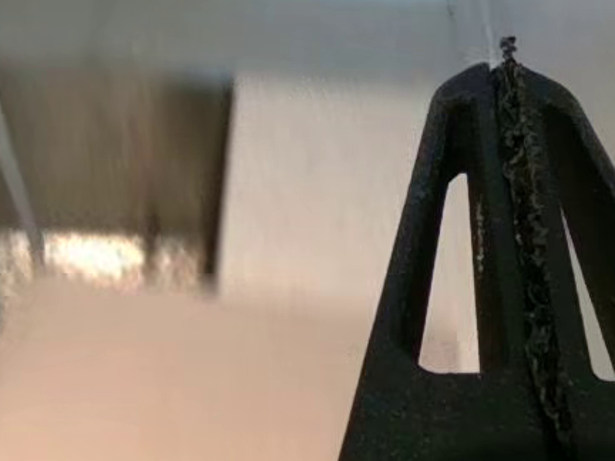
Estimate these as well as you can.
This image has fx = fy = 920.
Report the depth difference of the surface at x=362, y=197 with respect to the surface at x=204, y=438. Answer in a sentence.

The depth offset of the surface at x=362, y=197 relative to the surface at x=204, y=438 is 100 millimeters.

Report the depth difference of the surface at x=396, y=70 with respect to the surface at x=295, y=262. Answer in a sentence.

The depth offset of the surface at x=396, y=70 relative to the surface at x=295, y=262 is 99 millimeters.

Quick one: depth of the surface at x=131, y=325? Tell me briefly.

The depth at the surface at x=131, y=325 is 530 millimeters.

